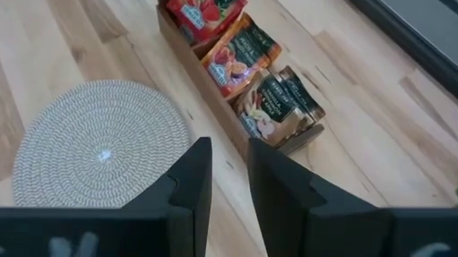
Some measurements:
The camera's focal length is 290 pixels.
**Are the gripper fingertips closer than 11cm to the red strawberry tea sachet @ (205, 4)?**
no

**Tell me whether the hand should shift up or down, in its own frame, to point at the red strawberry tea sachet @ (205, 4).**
up

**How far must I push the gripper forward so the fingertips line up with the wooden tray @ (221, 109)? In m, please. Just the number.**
0.210

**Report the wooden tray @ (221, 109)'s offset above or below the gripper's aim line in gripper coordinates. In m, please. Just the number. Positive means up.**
-0.074

